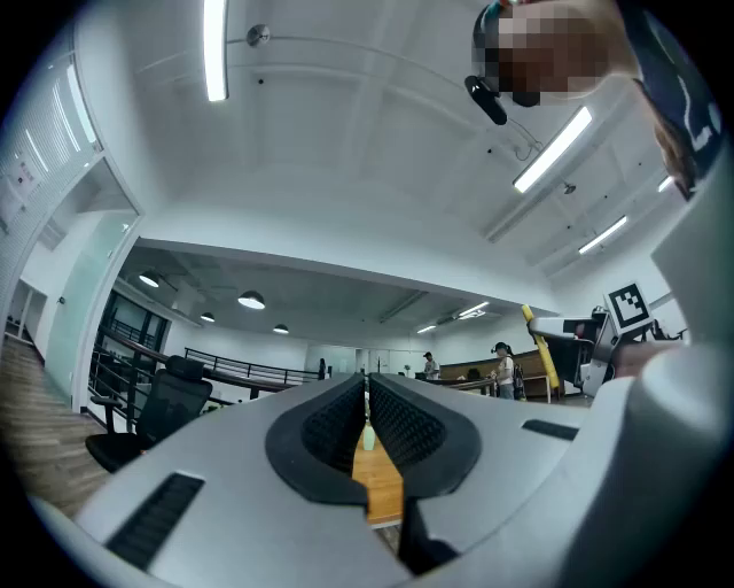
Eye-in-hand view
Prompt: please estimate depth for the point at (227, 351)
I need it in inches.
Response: 236.3

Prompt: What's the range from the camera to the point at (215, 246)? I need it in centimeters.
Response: 143.9

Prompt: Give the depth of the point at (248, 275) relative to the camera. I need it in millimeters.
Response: 4812

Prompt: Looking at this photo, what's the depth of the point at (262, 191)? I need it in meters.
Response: 1.928

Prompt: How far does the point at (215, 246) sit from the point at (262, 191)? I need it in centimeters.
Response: 102.7

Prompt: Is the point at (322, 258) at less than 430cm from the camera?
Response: yep

